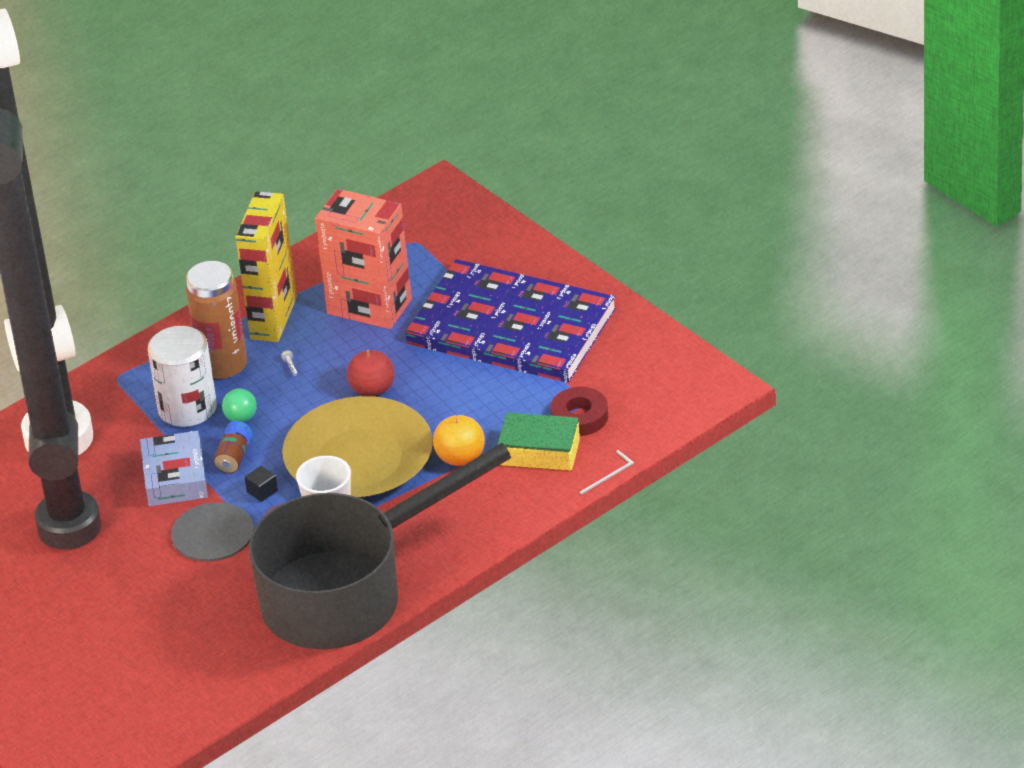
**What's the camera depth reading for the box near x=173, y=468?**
4.98m.

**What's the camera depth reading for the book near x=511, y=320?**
5.16m.

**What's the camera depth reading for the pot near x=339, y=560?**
4.87m.

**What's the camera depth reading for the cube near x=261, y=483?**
4.95m.

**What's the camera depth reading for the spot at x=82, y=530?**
4.91m.

